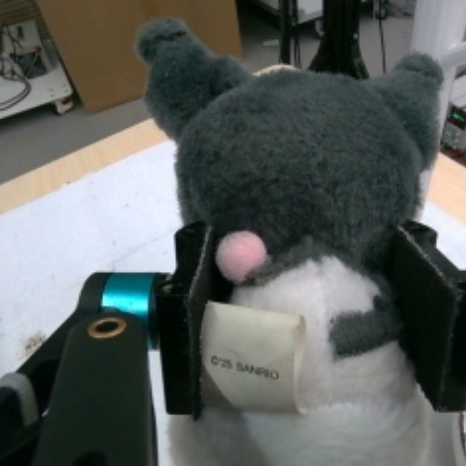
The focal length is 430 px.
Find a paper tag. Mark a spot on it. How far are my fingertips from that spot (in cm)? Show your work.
Where the fingertips would meet: at (290, 261), depth ≈ 11.2 cm
Paper tag: at (251, 338), depth ≈ 7.3 cm
Forward = object depth − fingertip depth = 7.3 − 11.2 = -3.9 cm
Right of the fingertips ≈ -1.0 cm
Down from the fingertips ≈ 1.1 cm
Total distance = √(forward² + right² + down²) = √((-3.9)² + (-1.0)² + 1.1²) = 4.2 cm
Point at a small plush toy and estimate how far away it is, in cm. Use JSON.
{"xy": [307, 145], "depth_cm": 8.2}
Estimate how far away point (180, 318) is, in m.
0.07
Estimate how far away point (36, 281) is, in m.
0.37
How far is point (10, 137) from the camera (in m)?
1.71
